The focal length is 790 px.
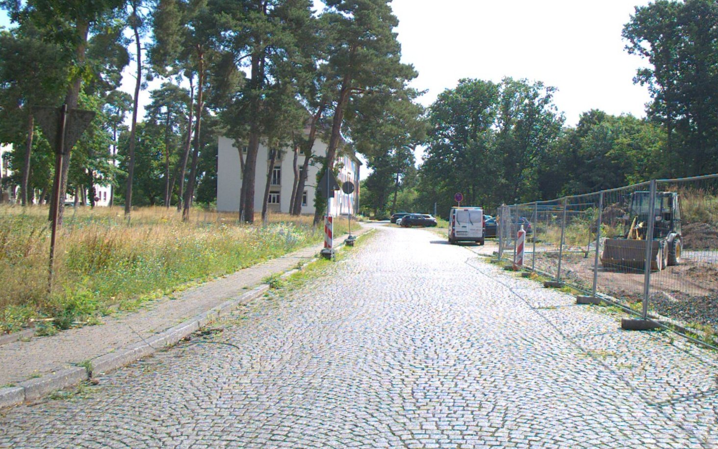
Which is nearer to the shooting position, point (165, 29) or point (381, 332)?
point (381, 332)

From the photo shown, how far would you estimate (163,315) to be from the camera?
1153 centimetres

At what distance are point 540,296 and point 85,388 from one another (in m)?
10.1

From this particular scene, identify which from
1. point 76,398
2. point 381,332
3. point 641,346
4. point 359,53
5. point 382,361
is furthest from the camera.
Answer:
point 359,53

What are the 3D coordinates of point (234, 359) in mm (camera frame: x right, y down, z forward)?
(-1297, 1344, 8414)

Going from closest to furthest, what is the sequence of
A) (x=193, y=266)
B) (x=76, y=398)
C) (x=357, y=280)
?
1. (x=76, y=398)
2. (x=193, y=266)
3. (x=357, y=280)

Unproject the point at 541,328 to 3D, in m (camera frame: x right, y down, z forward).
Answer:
(2.48, 1.34, 10.68)

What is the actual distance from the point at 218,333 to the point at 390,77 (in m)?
48.0

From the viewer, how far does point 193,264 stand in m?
17.1

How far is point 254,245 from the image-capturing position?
23.5 metres

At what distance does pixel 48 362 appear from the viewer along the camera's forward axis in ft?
26.0

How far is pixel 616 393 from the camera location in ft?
22.3

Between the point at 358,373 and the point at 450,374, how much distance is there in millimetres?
882

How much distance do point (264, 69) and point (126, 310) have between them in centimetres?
3976

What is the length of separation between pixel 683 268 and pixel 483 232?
61.1 feet

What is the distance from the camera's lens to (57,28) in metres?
9.35

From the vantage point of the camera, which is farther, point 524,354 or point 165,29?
point 165,29

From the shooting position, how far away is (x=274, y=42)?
50181 millimetres

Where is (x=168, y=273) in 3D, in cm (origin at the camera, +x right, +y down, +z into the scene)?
(-362, 89, 1541)

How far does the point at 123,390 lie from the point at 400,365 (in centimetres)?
259

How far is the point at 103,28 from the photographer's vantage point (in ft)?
29.8

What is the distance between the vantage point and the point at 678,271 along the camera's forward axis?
961 inches

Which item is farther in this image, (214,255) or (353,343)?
(214,255)
